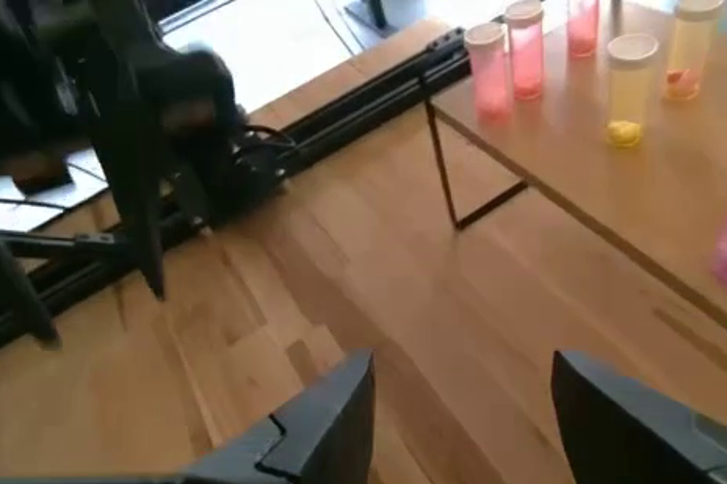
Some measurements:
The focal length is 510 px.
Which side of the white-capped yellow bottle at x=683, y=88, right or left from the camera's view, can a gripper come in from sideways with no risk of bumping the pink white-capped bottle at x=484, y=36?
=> right
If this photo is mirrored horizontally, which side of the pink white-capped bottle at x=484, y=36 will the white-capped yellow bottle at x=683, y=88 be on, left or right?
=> left
